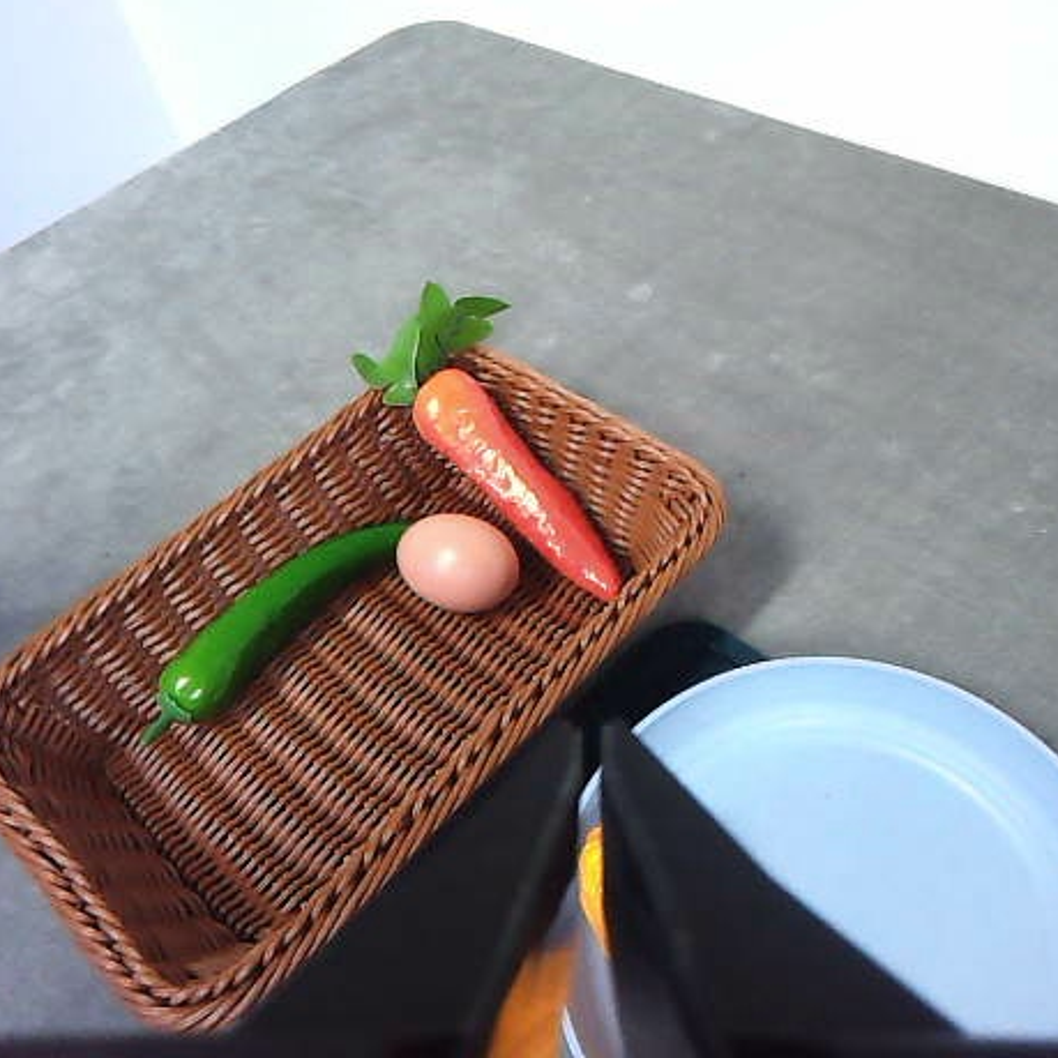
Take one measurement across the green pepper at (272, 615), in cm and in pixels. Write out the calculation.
Real size ≈ 13.9 cm
Opposite edges: (142, 733), (375, 523)
Apparent size = sqrt((375 - 142)^2 + (733 - 523)^2) = 314 px
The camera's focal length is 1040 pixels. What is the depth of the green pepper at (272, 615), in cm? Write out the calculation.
Depth = focal length * real size / apparent size = 1040 * 13.9 / 314 = 46.0 cm
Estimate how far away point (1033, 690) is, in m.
0.44
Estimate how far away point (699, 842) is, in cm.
8.9
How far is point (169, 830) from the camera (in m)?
0.44
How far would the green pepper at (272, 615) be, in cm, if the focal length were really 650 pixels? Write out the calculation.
Depth = focal length * real size / apparent size = 650 * 13.9 / 314 = 28.8 cm
